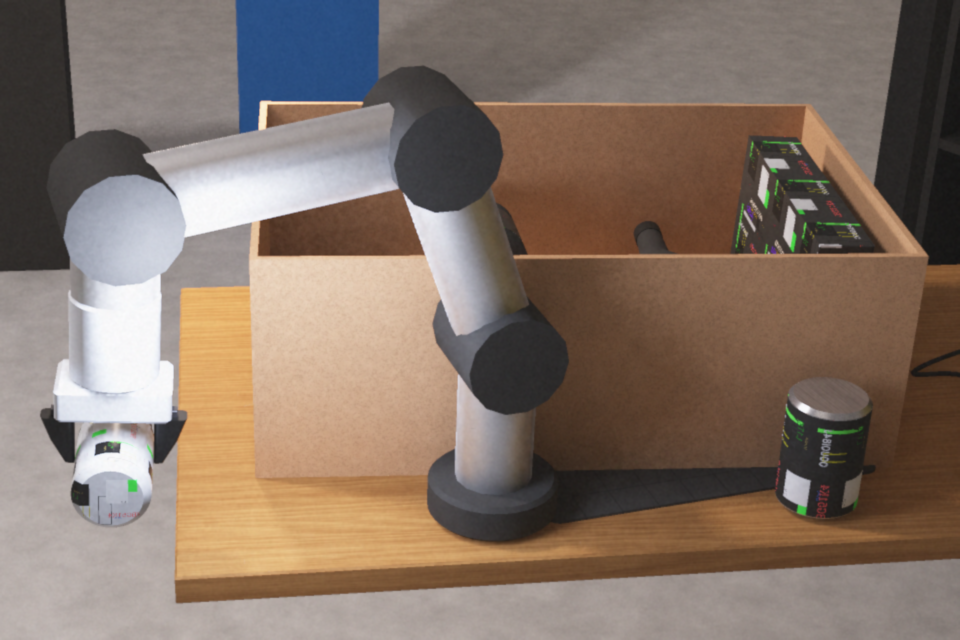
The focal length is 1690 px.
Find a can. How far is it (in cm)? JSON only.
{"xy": [823, 448], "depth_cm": 148.1}
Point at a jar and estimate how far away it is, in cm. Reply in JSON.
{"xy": [113, 472], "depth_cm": 130.6}
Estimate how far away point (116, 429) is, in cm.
135.0
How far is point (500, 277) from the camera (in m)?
1.376
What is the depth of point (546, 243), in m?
1.905
